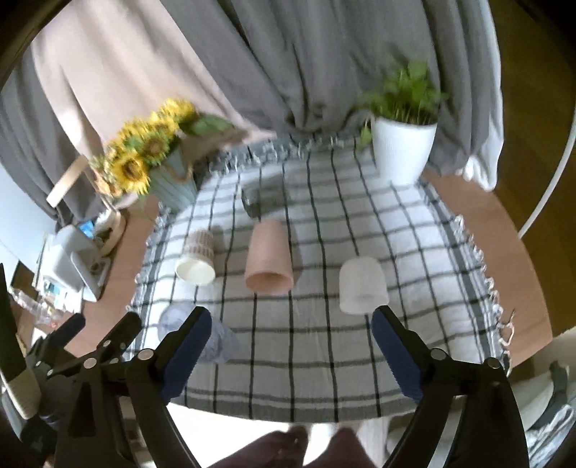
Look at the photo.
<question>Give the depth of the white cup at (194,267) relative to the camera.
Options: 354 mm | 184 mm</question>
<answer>354 mm</answer>
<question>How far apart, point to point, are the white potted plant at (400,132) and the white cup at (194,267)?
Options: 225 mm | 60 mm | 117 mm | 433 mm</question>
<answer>433 mm</answer>
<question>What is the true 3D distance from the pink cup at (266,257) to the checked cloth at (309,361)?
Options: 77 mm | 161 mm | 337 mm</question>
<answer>161 mm</answer>
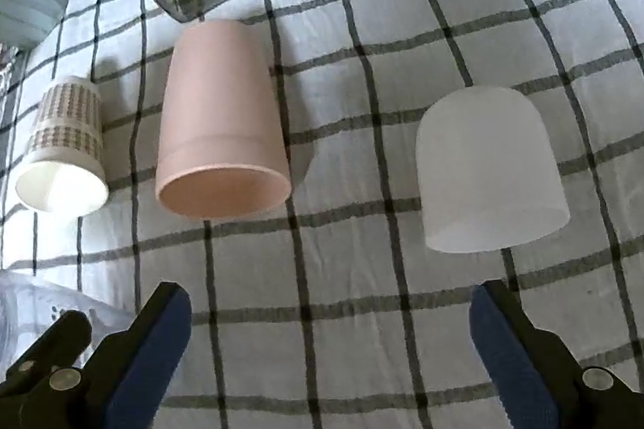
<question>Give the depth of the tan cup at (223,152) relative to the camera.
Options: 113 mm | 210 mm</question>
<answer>210 mm</answer>
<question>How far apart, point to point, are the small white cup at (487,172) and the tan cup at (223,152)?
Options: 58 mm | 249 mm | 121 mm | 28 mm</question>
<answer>121 mm</answer>
